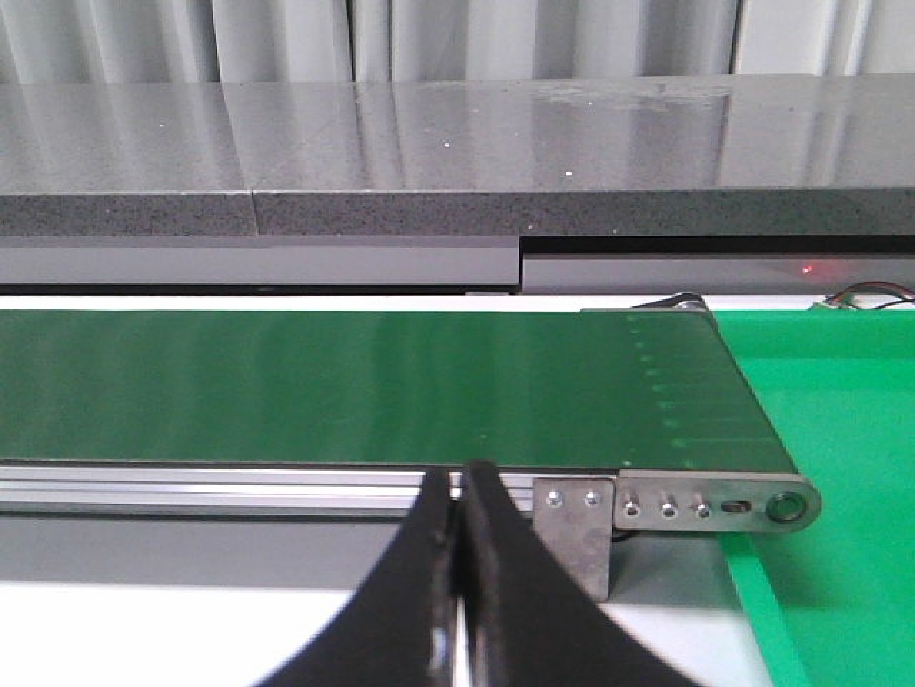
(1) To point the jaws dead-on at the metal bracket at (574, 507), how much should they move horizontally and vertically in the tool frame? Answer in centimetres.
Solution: 4.7 right and 10.5 down
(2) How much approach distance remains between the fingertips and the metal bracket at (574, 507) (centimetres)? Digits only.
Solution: 15.4
